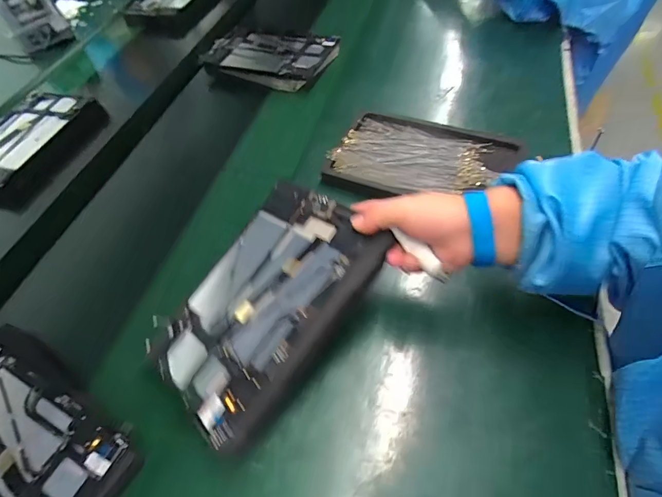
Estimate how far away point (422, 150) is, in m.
0.526
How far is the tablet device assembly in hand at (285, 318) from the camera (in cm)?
38.7
